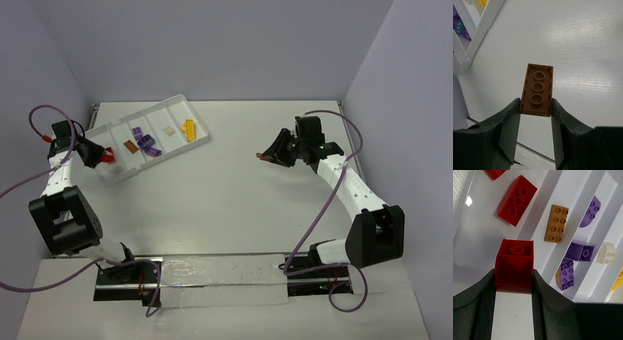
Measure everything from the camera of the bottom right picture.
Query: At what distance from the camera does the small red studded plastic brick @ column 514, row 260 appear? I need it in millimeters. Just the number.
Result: 132
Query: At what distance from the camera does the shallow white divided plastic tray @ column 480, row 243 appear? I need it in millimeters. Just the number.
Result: 235
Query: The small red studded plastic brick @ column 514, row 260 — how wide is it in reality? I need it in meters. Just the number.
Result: 0.032
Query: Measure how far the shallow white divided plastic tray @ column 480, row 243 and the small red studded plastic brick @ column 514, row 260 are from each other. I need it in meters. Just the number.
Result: 0.118
